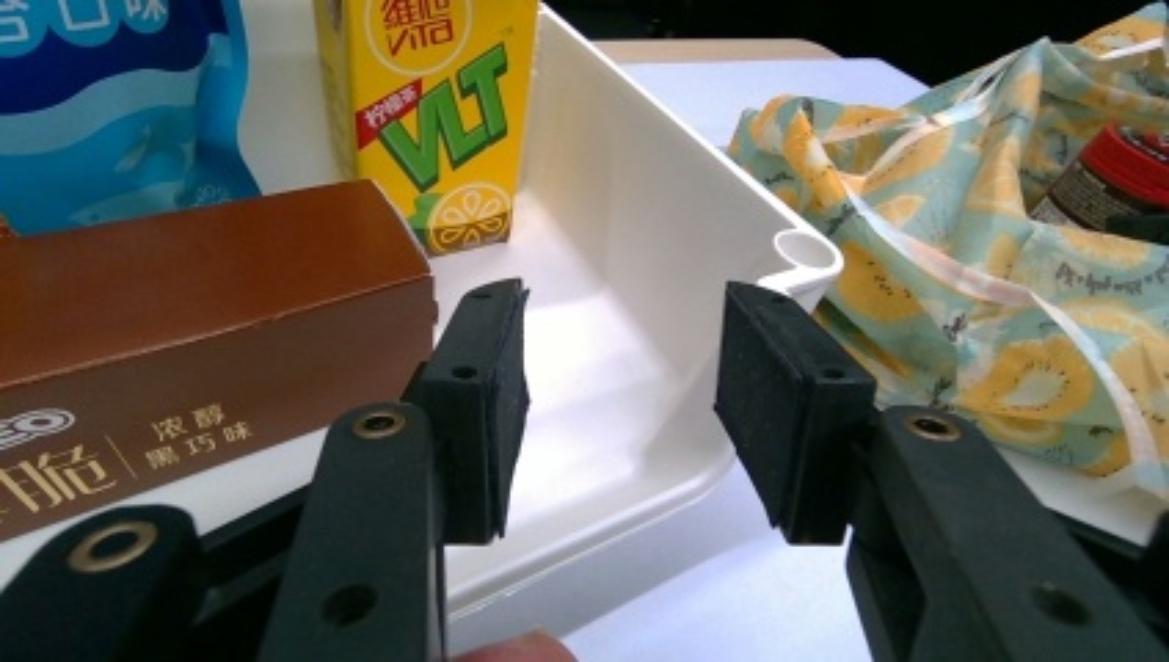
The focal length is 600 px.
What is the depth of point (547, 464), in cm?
19.2
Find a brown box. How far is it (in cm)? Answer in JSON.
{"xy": [208, 324], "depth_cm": 14.0}
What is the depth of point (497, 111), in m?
0.216
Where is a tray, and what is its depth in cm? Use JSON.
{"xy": [646, 227], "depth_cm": 22.1}
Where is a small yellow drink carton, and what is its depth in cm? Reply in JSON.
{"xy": [423, 59], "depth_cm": 19.1}
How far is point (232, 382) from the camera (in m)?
0.151
